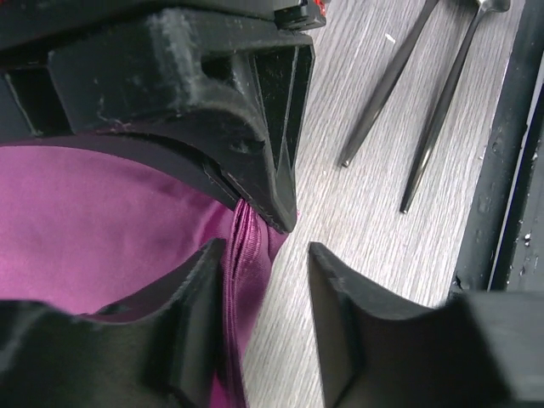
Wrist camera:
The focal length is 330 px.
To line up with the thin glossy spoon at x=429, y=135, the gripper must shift right.
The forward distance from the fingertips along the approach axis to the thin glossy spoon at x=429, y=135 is 0.10 metres.
